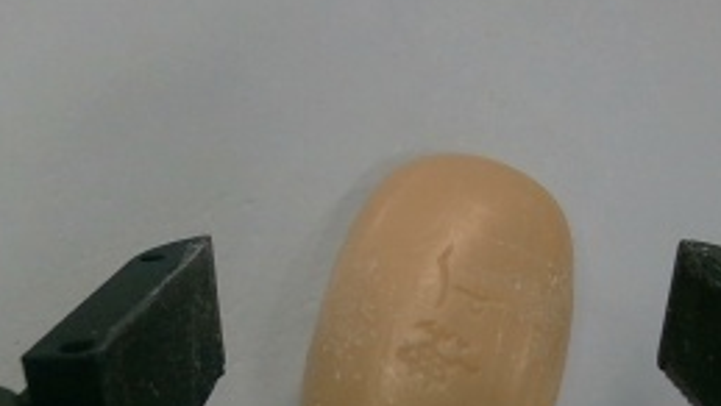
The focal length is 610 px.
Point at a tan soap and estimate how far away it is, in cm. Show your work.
Pixel: (441, 343)
Endpoints: (322, 313), (561, 378)
Apparent span = √((561 − 322)² + (378 − 313)²) = 248 px
Physical span ≈ 5.6 cm
Distance = focal length × physical span ÷ apparent span = 610 × 5.6 ÷ 248 = 13.8 cm
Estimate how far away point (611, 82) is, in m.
0.184
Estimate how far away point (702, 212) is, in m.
0.175
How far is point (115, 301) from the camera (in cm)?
8.0
